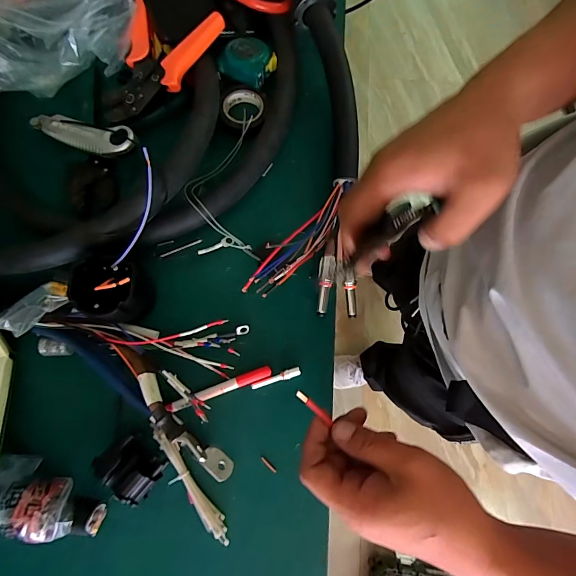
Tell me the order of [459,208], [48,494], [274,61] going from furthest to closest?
[274,61], [48,494], [459,208]

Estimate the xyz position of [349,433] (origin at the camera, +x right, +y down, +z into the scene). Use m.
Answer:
(0.044, 0.104, 0.260)

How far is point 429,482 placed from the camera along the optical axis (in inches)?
9.05

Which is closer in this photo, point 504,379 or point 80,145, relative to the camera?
point 504,379

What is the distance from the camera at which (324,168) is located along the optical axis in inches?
19.31

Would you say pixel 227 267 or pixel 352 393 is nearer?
pixel 227 267

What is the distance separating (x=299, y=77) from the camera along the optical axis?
0.468 m

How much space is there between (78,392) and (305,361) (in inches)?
10.59

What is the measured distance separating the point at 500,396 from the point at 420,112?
1.393 metres

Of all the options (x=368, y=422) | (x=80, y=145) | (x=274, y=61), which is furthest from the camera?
(x=368, y=422)

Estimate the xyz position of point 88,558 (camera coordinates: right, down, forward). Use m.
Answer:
(-0.200, 0.271, 0.364)

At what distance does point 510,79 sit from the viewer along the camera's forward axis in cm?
21.4

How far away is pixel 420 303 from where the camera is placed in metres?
0.418

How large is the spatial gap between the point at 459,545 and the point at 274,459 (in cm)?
22.0

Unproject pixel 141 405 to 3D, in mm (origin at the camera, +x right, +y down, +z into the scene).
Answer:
(-151, 122, 375)

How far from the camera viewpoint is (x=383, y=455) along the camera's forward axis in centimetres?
24.1

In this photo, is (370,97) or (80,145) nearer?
(80,145)

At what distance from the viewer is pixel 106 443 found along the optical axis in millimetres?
407

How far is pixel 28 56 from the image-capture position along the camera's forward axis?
0.471 metres

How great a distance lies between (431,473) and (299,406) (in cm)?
18.8

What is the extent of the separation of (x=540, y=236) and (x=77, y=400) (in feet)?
1.576

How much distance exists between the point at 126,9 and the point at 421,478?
575 mm

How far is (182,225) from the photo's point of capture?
43.9cm
